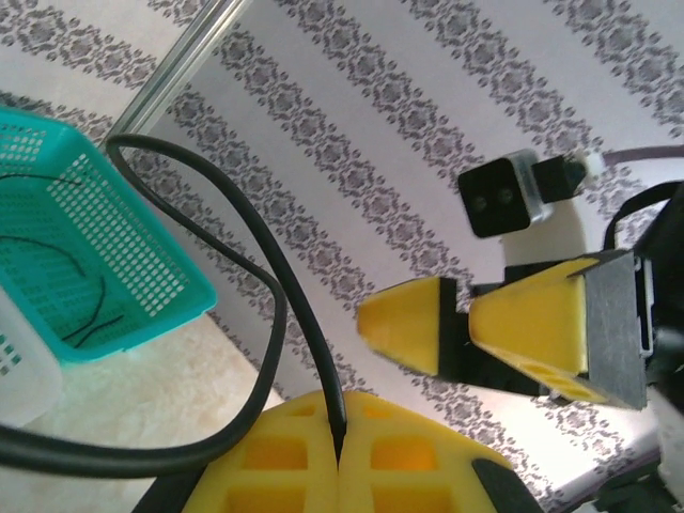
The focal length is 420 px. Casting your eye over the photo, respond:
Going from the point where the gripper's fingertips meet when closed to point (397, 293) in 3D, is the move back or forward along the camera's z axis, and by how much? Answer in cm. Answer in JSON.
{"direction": "forward", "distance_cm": 13.8}

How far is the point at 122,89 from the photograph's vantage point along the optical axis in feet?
2.28

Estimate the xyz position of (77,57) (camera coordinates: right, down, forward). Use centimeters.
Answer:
(-36.4, -28.7, 58.8)

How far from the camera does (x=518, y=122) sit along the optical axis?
629mm

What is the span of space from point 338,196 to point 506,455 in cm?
53.3

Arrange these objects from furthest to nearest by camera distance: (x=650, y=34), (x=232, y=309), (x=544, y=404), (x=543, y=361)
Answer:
(x=232, y=309)
(x=544, y=404)
(x=650, y=34)
(x=543, y=361)

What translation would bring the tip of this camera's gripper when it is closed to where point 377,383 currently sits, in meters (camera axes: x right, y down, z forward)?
(0.076, 0.186, 0.659)

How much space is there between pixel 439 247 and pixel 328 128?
0.27 metres

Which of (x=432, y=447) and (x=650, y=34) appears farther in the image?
(x=650, y=34)

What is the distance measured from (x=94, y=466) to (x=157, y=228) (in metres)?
0.60

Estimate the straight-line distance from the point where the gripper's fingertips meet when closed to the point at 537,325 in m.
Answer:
0.09

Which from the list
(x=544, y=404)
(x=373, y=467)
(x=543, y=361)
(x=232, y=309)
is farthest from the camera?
(x=232, y=309)

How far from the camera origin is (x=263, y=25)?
2.271ft

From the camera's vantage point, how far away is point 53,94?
1.998 feet

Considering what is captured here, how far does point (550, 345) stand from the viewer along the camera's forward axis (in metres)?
0.14

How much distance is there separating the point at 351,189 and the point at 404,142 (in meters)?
0.12

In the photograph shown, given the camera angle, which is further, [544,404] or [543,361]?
[544,404]

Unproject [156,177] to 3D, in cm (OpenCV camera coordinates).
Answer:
(-33.5, -15.4, 78.6)

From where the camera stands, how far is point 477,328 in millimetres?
149

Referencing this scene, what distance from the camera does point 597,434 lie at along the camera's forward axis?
0.68 meters

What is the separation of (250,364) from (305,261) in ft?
0.66

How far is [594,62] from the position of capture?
1.945 ft

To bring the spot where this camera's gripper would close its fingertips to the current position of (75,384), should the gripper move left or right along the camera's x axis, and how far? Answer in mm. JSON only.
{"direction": "left", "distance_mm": 287}

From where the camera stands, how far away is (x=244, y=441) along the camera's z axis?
0.07 metres

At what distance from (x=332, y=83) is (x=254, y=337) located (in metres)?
0.47

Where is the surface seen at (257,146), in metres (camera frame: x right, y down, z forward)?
(-0.136, -0.197, 0.732)
